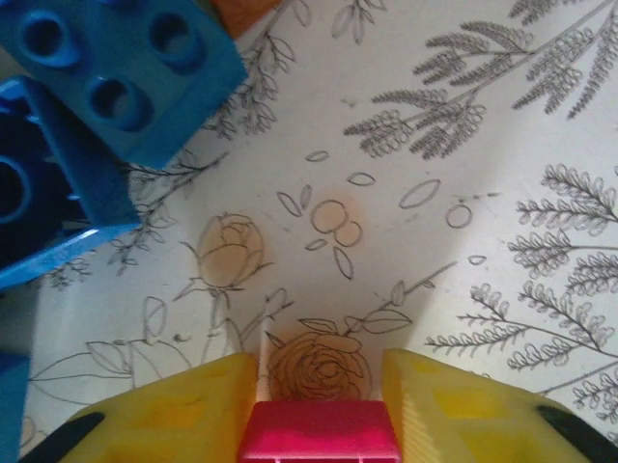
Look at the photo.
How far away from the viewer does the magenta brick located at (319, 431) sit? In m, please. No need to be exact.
I'd say 0.08 m.
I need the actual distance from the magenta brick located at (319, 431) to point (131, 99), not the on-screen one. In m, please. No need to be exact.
0.08 m or so.
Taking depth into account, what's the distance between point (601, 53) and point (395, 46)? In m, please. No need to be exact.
That's roughly 0.05 m.
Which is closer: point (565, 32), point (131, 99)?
That would be point (131, 99).
